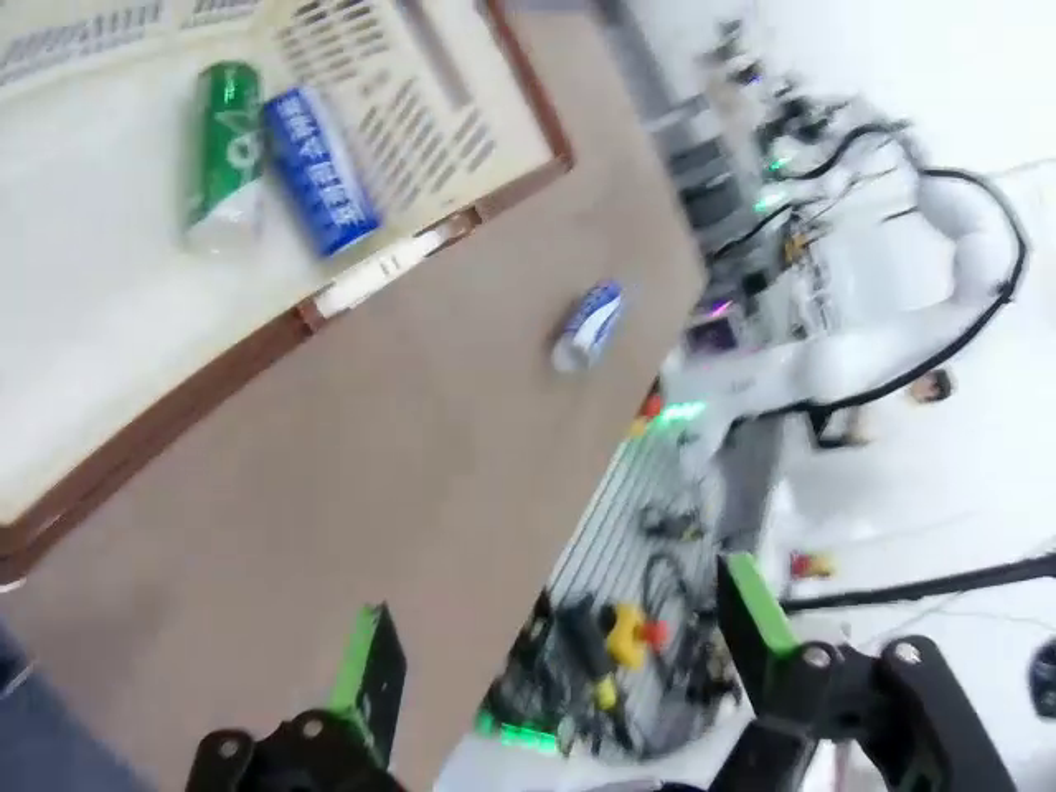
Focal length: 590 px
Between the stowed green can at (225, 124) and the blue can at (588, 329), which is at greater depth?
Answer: The blue can
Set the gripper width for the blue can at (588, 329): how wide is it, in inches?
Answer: Around 1.9 inches
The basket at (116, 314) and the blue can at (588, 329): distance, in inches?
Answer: Around 18.8 inches
